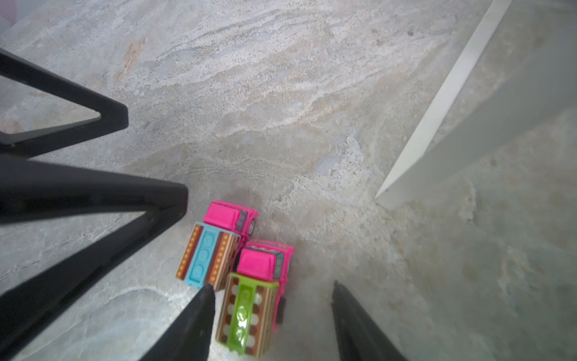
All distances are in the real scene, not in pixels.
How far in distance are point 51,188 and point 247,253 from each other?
3.19 inches

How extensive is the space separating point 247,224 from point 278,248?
0.080ft

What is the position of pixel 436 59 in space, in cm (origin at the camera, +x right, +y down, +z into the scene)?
(13.1, -9.0, 16.1)

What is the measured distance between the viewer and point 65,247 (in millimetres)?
158

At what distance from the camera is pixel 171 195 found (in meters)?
0.08

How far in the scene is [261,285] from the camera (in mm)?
99

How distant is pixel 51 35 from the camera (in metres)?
0.25

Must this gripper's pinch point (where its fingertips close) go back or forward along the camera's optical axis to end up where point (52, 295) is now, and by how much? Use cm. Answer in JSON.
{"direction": "back", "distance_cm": 3.5}

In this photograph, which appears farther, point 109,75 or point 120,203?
point 109,75

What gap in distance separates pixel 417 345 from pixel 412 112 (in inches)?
5.49

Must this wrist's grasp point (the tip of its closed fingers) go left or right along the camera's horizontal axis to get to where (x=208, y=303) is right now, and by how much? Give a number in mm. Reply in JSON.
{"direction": "left", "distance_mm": 26}

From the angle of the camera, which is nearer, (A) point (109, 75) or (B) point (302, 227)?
(B) point (302, 227)

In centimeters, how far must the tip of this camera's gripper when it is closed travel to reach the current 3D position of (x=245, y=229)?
4.2

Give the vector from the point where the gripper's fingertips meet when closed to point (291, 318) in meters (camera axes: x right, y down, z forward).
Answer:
(0.012, 0.027, 0.027)

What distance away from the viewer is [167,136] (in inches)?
6.93

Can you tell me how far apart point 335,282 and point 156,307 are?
118 millimetres

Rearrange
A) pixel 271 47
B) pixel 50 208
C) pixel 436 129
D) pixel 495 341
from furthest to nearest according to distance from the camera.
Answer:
pixel 271 47 → pixel 436 129 → pixel 495 341 → pixel 50 208

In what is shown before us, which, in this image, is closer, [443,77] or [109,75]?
[443,77]

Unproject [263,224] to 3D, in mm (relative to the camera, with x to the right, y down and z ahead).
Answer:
(-7, 29, 141)

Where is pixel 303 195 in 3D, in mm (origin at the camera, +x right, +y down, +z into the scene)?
(22, 10, 143)

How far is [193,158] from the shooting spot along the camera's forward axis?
0.544ft

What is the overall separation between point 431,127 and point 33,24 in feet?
1.54

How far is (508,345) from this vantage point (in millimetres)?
104

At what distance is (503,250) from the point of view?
0.383 feet

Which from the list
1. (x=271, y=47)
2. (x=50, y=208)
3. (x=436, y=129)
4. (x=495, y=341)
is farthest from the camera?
(x=271, y=47)

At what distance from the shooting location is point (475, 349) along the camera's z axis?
10.5 cm

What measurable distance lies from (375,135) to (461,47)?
0.336 ft
